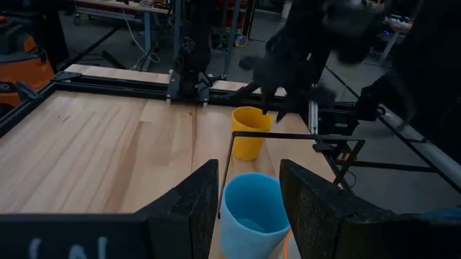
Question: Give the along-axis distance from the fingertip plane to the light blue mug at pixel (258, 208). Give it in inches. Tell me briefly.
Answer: Estimated 7.3 inches.

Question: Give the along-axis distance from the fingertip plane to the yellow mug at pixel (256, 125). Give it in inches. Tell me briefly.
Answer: Estimated 15.5 inches.

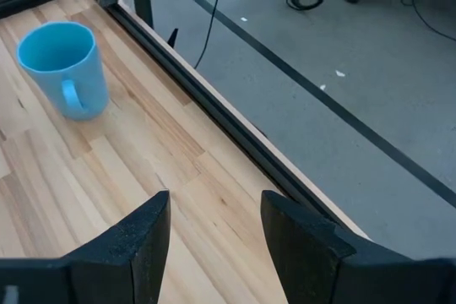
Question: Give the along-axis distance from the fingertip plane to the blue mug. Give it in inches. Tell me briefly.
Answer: Estimated 11.2 inches.

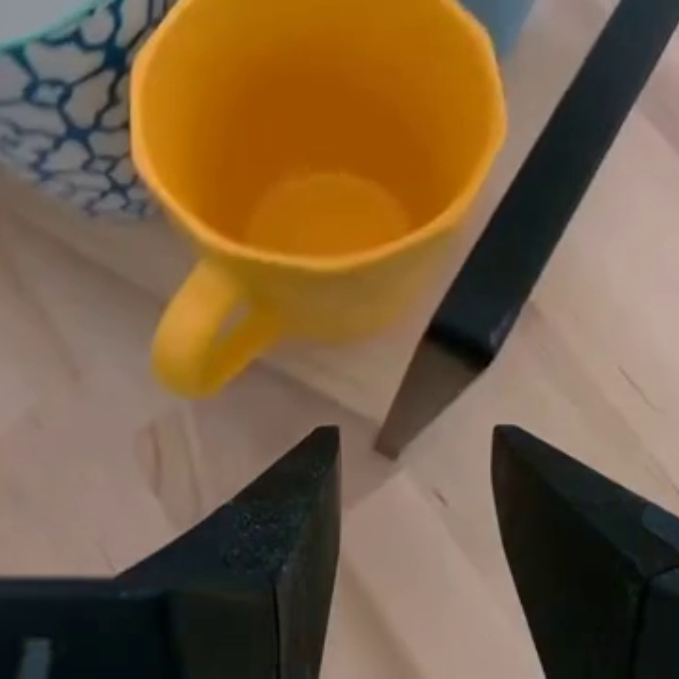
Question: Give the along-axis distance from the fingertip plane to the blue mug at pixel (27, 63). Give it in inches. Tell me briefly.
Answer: Estimated 2.8 inches.

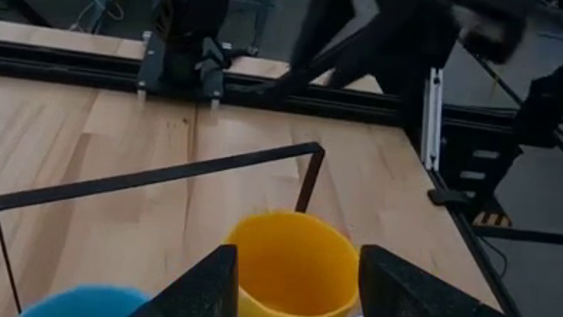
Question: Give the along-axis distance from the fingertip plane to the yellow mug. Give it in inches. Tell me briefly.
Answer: Estimated 7.6 inches.

